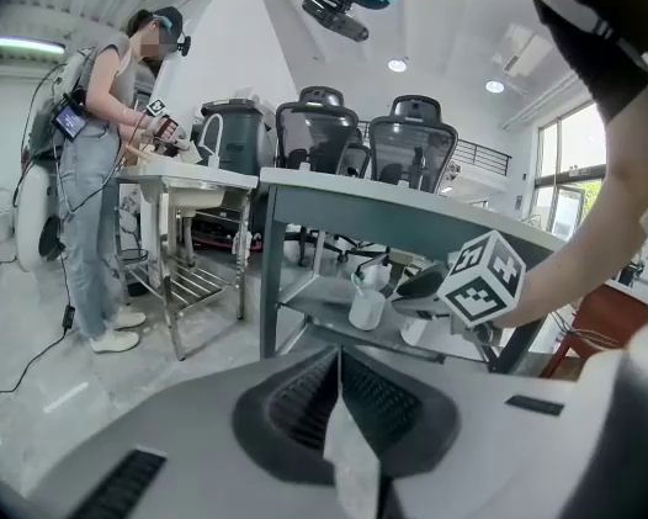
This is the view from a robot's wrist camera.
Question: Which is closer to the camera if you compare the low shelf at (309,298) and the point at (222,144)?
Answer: the low shelf at (309,298)

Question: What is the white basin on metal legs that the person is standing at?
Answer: It is a freestanding sink with a metal stand.

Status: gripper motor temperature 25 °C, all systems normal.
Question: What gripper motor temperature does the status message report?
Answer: 25 °C

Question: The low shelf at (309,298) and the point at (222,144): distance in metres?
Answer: 1.141 metres

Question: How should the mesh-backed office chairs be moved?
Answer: Hold the frame and roll them slowly

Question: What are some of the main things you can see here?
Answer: A person, sink, office chairs, table, patterned cube, window

